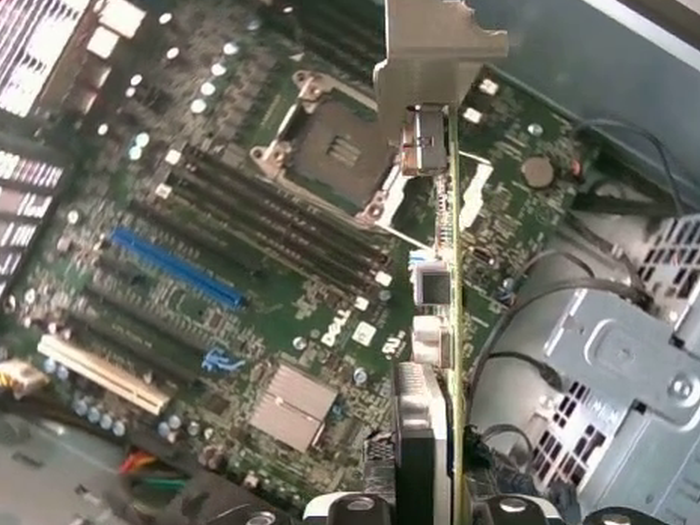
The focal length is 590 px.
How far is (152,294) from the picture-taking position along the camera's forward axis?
1.283 ft

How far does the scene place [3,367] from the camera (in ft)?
1.23

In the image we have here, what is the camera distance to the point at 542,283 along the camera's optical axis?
0.38 m

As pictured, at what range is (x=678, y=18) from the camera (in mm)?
227

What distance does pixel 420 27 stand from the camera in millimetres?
131

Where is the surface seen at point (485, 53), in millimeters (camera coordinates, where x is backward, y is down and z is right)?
(-130, -46, 30)

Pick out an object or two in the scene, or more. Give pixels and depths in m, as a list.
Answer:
- gpu (446, 367): 0.152 m
- metal drive cage (657, 367): 0.295 m
- silver end bracket (431, 48): 0.130 m
- motherboard (265, 262): 0.384 m
- empty CPU socket (331, 142): 0.381 m

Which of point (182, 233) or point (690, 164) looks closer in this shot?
point (690, 164)

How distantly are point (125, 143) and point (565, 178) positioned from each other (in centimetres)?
28.2

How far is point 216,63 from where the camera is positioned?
0.38 metres

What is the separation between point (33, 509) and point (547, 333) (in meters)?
0.31

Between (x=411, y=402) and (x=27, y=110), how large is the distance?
31.4cm

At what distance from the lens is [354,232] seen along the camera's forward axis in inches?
15.03

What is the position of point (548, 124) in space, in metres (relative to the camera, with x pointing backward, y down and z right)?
(-0.376, -0.089, 0.128)

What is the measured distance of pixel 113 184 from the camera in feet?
1.29

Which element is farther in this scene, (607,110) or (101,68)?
(101,68)

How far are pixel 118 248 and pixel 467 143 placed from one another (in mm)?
234

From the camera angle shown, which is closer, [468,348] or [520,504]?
[520,504]
